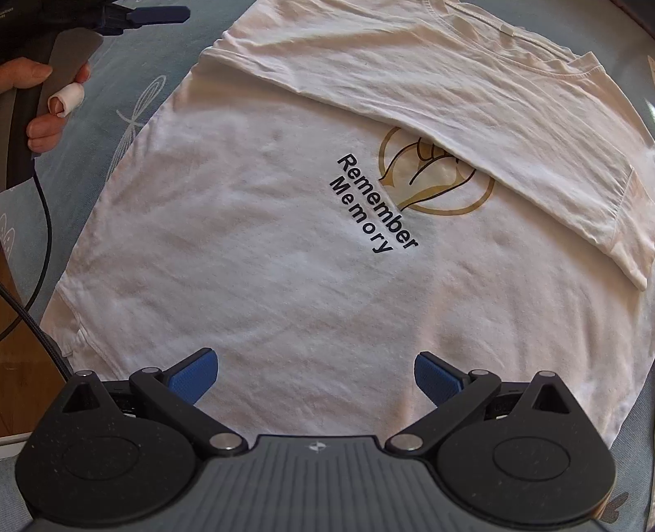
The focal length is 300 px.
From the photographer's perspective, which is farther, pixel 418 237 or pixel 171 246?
pixel 171 246

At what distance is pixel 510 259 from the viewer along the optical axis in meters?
0.160

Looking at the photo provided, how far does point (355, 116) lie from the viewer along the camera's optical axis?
0.645ft

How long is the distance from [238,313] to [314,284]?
5.0 cm

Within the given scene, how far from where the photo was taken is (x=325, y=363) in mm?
167

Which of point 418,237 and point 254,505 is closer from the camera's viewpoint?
point 254,505

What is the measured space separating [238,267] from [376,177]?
0.103 meters

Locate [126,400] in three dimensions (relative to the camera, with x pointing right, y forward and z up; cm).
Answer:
(-6.1, 7.2, -4.0)

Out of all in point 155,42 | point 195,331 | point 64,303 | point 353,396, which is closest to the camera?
point 353,396

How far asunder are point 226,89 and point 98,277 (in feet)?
0.638

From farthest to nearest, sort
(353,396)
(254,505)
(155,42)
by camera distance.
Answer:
(155,42)
(353,396)
(254,505)

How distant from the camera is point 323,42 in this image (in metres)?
0.213

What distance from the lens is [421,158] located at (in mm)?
183

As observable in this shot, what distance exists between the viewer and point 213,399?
0.174 metres

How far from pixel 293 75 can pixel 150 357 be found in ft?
0.800

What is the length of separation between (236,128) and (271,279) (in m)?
0.123

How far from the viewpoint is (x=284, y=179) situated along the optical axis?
0.195 metres

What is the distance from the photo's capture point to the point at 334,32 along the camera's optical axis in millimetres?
214

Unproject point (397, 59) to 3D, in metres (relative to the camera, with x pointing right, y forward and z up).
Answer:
(0.057, 0.199, 0.165)

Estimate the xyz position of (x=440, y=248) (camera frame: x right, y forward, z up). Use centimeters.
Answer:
(6.5, 16.8, 1.1)

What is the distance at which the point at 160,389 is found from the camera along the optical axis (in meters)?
0.071

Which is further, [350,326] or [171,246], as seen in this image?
[171,246]

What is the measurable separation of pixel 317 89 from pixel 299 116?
27mm
